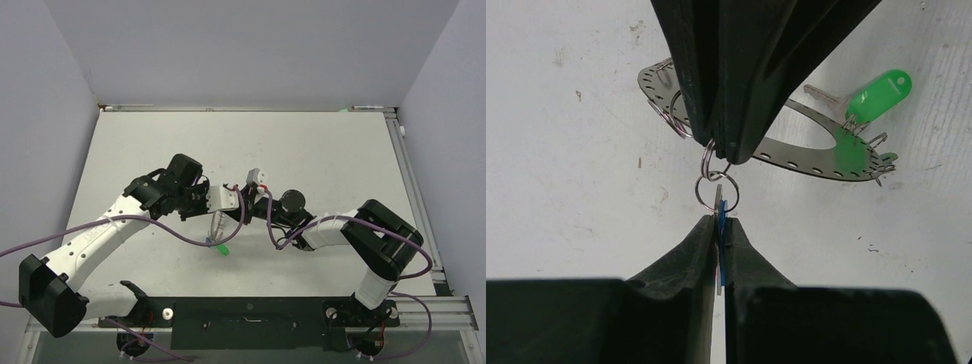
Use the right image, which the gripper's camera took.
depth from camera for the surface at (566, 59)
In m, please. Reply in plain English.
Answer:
It's roughly 0.326 m from the lens.
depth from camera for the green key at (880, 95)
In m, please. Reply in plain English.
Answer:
It's roughly 0.239 m from the lens.
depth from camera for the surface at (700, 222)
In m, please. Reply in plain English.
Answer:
It's roughly 0.131 m from the lens.
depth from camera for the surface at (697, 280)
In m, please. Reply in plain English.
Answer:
It's roughly 0.077 m from the lens.
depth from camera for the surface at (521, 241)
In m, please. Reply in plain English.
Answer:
It's roughly 0.451 m from the lens.
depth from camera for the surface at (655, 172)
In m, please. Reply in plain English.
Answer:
It's roughly 0.337 m from the lens.
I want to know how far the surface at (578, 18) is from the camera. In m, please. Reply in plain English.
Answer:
It's 0.306 m away.
